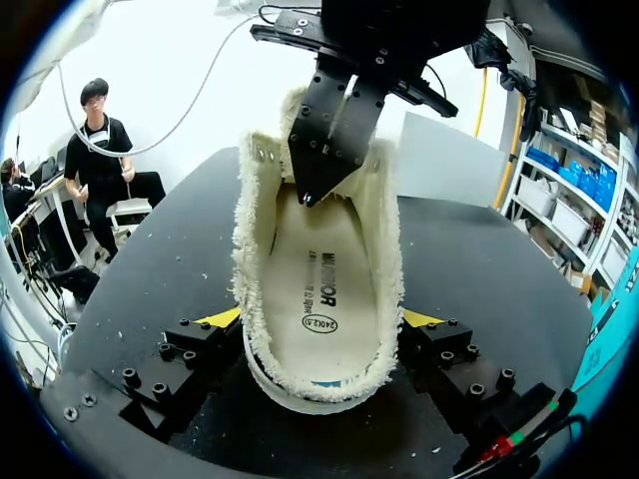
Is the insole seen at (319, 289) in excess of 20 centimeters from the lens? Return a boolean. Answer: false
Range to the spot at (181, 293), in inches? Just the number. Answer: 4.9
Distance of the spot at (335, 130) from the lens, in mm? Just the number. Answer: 106
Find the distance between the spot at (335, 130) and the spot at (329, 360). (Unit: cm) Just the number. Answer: 11.5
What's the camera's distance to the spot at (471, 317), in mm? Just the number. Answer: 129
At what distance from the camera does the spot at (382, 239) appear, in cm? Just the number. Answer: 10.1
